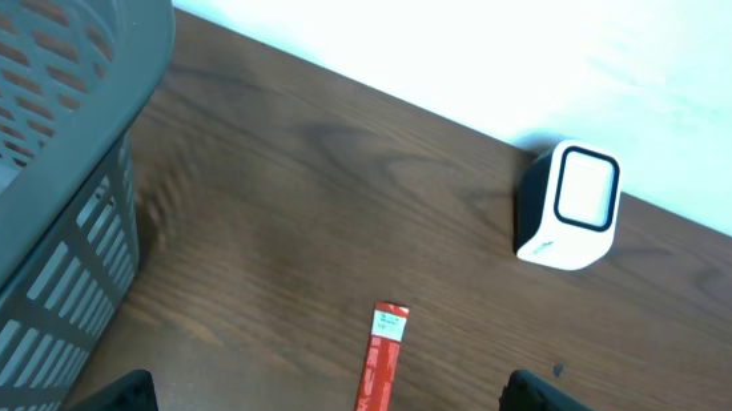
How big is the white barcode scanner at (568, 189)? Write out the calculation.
Real size ≈ 13.9 cm
Opposite edges: (559, 267), (574, 142)
Size in pixels = √((574 - 559)² + (267 - 142)²) = 126 px
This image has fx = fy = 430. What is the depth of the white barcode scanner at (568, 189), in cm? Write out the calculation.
Distance from the camera = focal length × real size / size in pixels = 430 × 13.9 / 126 = 47.4 cm
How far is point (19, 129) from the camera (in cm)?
30.9
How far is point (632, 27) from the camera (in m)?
0.394
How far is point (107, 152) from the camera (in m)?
0.140
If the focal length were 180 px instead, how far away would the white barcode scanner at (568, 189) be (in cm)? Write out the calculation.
Distance from the camera = focal length × real size / size in pixels = 180 × 13.9 / 126 = 19.9 cm
